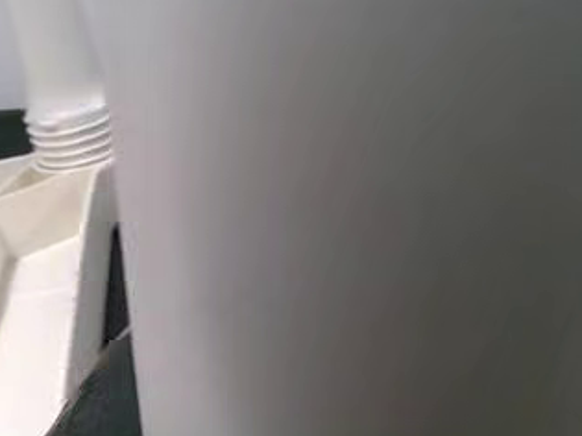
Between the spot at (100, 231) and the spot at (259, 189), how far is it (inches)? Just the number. 11.4
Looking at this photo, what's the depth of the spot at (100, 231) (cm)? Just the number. 32.9
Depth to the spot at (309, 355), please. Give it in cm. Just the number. 5.5
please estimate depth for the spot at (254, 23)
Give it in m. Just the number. 0.049
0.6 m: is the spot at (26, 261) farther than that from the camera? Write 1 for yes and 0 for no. 0
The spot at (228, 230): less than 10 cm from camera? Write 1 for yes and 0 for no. 1
